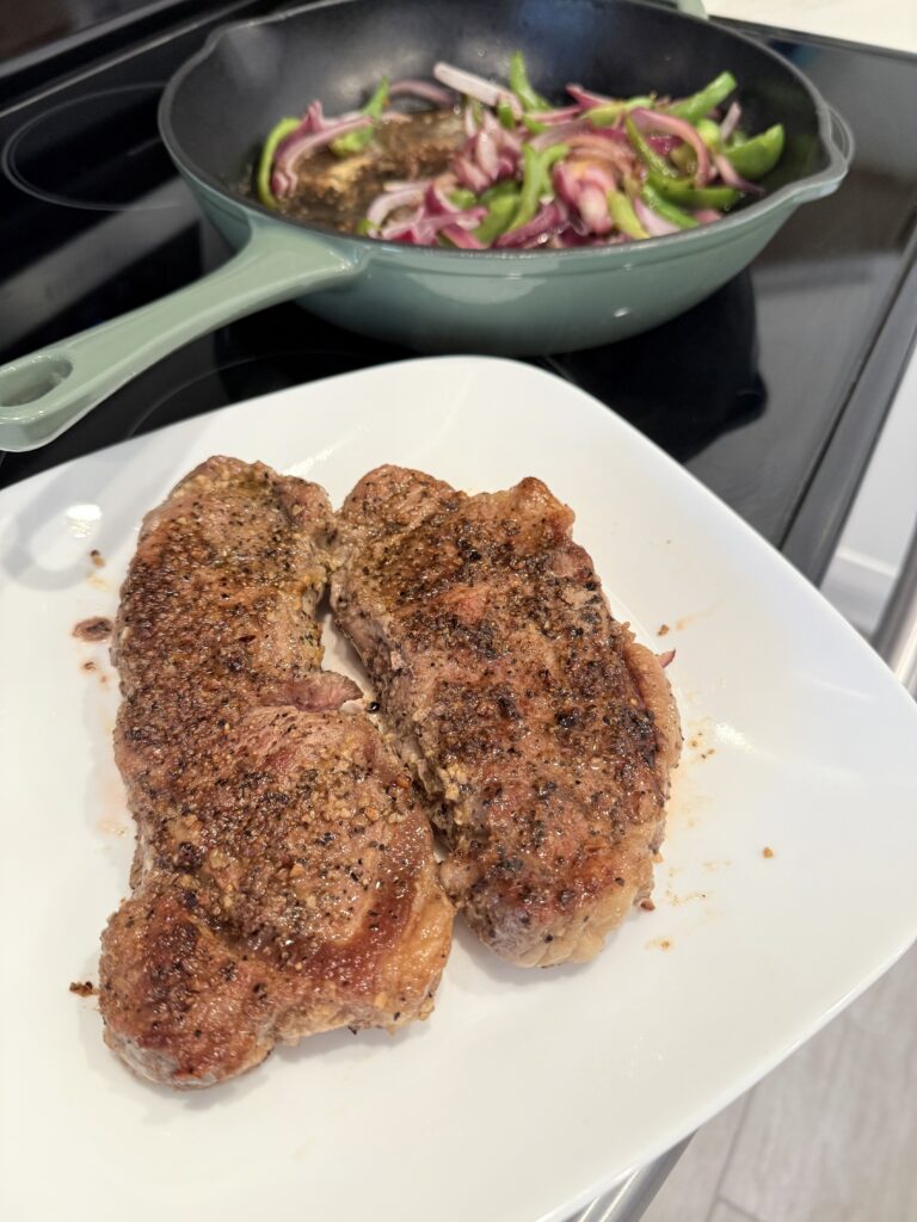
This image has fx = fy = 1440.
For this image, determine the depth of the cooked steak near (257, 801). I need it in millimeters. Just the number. 430
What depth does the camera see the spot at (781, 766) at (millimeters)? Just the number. 467
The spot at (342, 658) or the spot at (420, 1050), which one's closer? spot at (420, 1050)
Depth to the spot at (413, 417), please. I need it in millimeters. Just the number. 548
